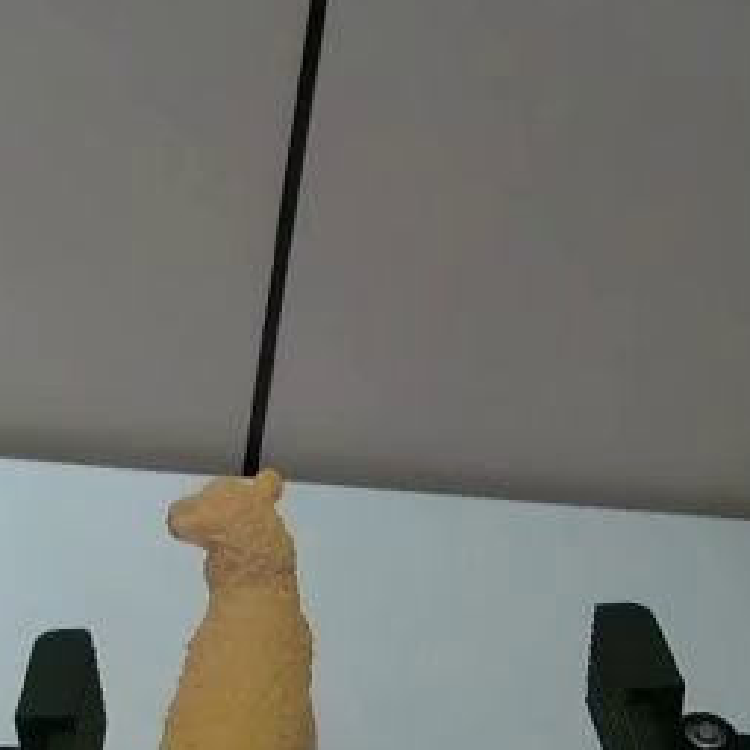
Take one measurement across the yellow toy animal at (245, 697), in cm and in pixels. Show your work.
Real span ≈ 2.6 cm
Opposite edges: (172, 697), (313, 697)
Apparent span = 313 - 172 = 141 px
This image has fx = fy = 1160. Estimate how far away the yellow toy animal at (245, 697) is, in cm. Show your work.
Distance from the camera = focal length × real span / apparent span = 1160 × 2.6 / 141 = 21.4 cm
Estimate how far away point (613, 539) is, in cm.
33.9
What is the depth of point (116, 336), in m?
0.317
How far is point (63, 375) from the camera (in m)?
0.324
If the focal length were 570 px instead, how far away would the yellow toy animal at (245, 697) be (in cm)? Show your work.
Distance from the camera = focal length × real span / apparent span = 570 × 2.6 / 141 = 10.5 cm
